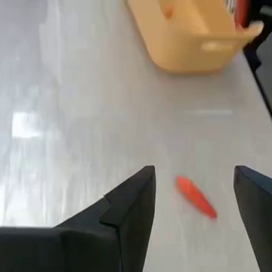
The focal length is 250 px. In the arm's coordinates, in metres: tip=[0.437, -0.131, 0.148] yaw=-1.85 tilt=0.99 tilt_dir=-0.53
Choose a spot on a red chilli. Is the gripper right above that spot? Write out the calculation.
Red chilli: at (196, 197)
Going straight down, the gripper lands at: (129, 241)
Error right in the image ≈ 0.059 m
Error up in the image ≈ 0.043 m
Image right, in the arm's axes = (cos(yaw), sin(yaw)) = (cos(-1.85), sin(-1.85)) = (-0.276, -0.961)
Image up, in the arm's axes = (-sin(yaw), cos(yaw)) = (0.961, -0.276)
Move = error right × image right + error up × image up = 0.059 × (-0.276, -0.961) + 0.043 × (0.961, -0.276) = (0.025, -0.069) m
Goal = tip + move = (0.437, -0.131) + (0.025, -0.069) = (0.462, -0.200) m
Distance to move = √(0.025² + (-0.069)²) = 0.073 m
Lined up (within 0.02 m)? 0.073 ≥ 0.02, so no
